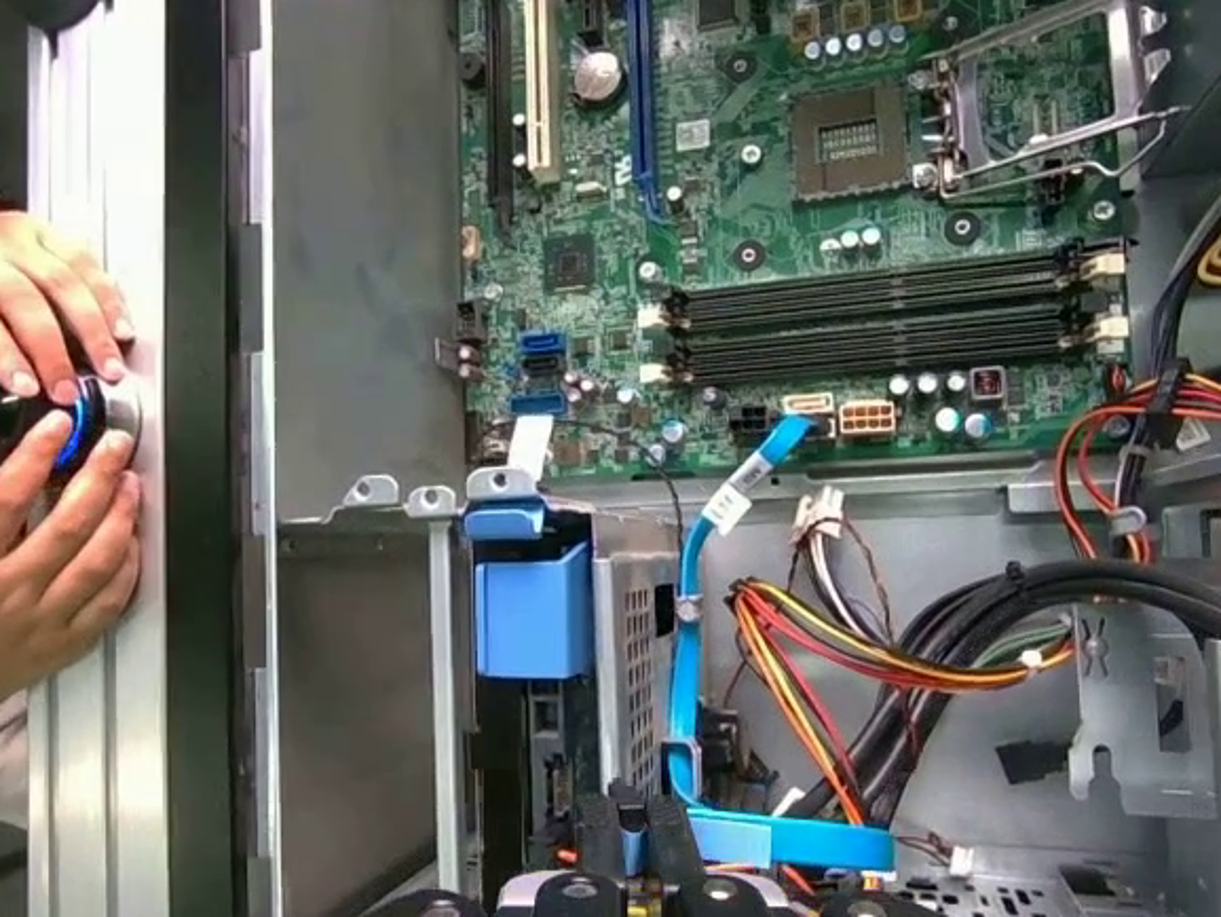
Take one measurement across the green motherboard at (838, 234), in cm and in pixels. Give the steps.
Real size ≈ 24.4 cm
Edges: (463, 234), (1120, 234)
Size in pixels = 1120 - 463 = 657 px
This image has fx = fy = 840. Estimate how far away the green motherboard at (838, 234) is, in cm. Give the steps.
Depth = focal length × real size / size in pixels = 840 × 24.4 / 657 = 31.2 cm
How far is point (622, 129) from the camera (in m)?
0.337
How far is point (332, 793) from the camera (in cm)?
25.1
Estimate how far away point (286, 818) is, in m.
0.226
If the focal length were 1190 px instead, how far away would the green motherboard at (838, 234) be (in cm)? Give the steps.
Depth = focal length × real size / size in pixels = 1190 × 24.4 / 657 = 44.2 cm
